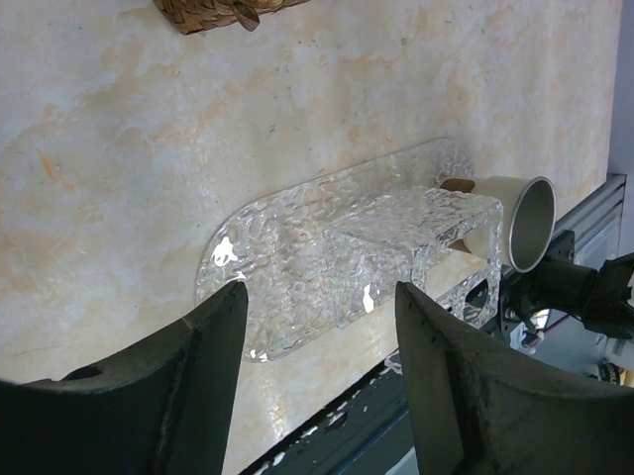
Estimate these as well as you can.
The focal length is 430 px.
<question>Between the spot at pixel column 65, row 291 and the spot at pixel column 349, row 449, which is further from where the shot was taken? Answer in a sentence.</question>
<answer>The spot at pixel column 349, row 449 is the farther one.</answer>
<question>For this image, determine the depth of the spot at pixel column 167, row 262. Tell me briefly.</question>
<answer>Estimated at 9.7 in.</answer>
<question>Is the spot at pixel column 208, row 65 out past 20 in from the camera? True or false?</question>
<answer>false</answer>
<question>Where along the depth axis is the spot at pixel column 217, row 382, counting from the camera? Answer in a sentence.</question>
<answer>The camera is 4.2 in from the spot at pixel column 217, row 382.</answer>
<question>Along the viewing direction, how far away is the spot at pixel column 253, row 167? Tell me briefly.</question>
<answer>10.6 in.</answer>
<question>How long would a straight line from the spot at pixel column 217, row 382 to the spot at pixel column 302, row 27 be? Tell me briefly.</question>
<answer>Approximately 9.3 in.</answer>
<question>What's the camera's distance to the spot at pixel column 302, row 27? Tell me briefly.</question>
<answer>Close to 10.6 in.</answer>
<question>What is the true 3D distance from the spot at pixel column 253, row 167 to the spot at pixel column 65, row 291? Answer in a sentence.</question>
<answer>It's about 4.9 in.</answer>
